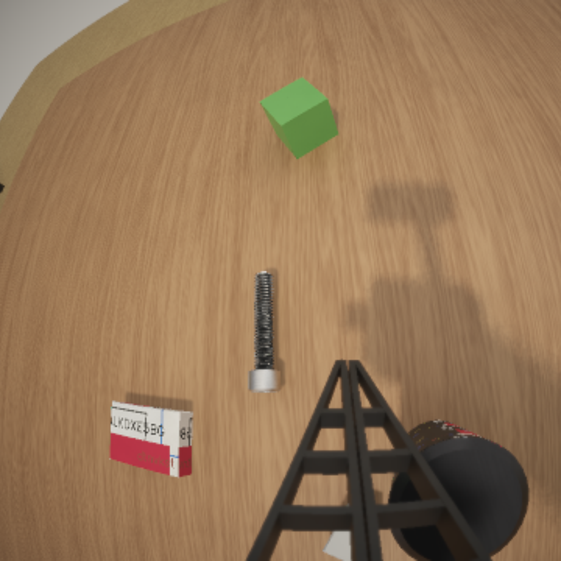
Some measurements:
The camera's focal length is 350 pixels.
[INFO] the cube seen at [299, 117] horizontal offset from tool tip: left 1 inch
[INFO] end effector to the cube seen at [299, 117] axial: 9 inches
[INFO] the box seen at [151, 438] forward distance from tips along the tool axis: 3 inches
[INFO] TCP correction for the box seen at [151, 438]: left 6 inches, down 6 inches
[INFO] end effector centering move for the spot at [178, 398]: left 5 inches, down 5 inches
